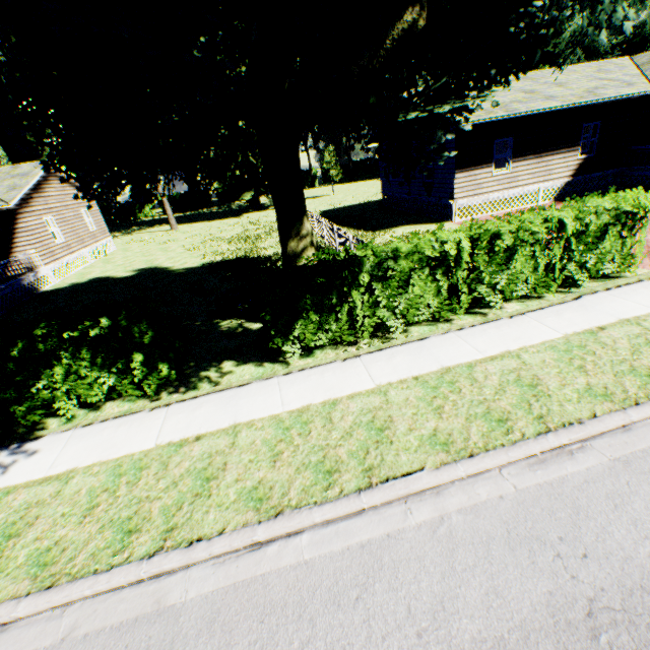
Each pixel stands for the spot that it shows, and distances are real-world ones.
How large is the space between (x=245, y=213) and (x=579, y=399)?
1480 inches

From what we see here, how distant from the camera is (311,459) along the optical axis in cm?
478

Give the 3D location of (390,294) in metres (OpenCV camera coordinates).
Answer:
(1.45, -0.68, 7.18)

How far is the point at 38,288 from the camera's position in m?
18.8

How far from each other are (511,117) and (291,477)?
1734cm

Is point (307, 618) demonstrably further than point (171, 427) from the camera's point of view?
No

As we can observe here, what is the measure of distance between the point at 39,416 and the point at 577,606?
8.96 m

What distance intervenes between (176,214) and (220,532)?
5720 centimetres

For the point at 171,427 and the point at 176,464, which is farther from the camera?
the point at 171,427

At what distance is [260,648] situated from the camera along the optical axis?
10.0 feet

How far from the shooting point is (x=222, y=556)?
3.88 m

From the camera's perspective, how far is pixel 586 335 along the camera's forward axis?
6414 mm

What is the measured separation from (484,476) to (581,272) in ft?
22.7

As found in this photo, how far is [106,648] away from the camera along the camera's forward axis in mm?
3252

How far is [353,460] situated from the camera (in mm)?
4648

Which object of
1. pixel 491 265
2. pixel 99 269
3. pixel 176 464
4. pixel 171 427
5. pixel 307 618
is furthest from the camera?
pixel 99 269

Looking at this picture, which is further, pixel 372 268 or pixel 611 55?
pixel 611 55

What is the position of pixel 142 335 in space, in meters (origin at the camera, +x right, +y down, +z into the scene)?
(-3.67, 0.21, 6.54)

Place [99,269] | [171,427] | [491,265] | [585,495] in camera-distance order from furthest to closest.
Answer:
[99,269]
[491,265]
[171,427]
[585,495]

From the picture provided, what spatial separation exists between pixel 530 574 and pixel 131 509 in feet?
16.1

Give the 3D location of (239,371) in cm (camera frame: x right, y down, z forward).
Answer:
(-197, 106, 746)

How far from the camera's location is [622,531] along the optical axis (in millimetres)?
3447

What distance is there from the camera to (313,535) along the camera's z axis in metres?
3.92
